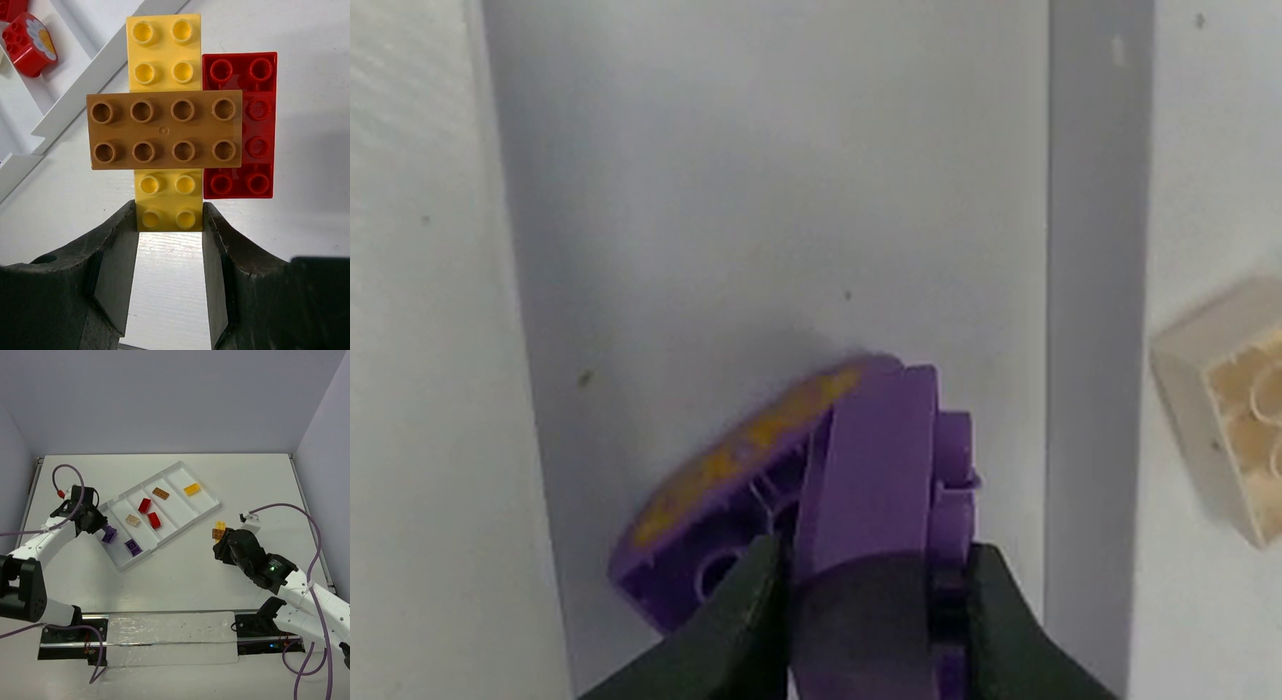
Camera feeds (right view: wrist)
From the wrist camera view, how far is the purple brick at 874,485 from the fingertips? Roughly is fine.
0.01 meters

